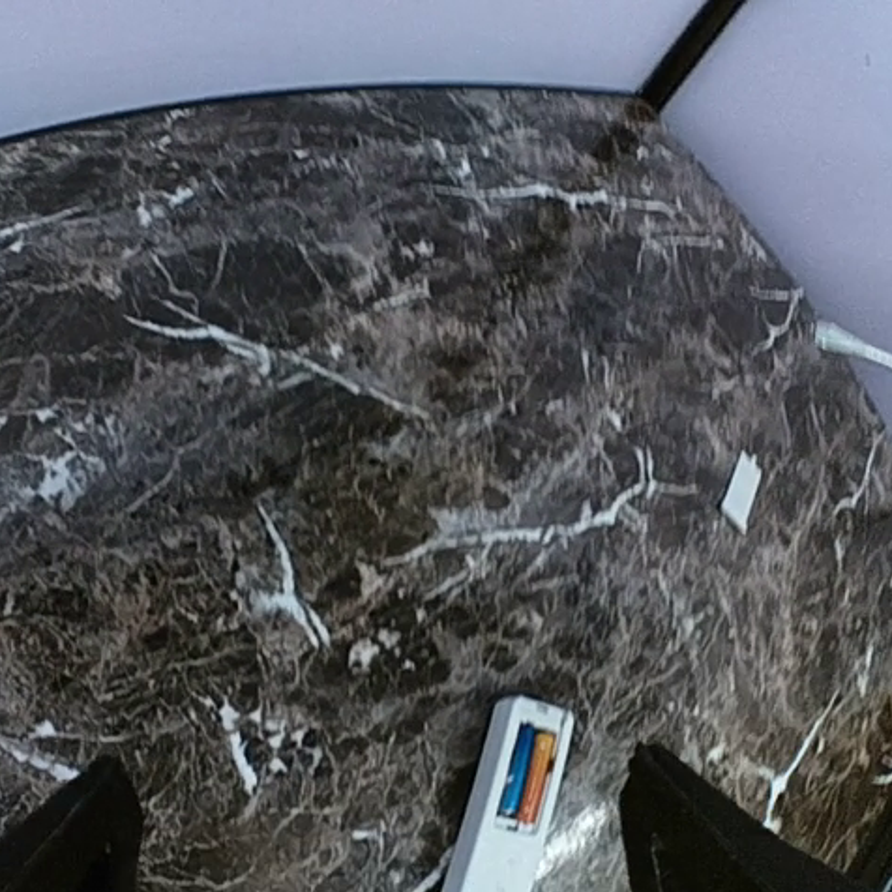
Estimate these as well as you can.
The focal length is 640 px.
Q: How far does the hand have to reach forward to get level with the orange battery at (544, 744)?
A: 0.128 m
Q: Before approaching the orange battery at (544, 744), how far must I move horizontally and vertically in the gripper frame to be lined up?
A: 0.078 m right; 0.145 m down
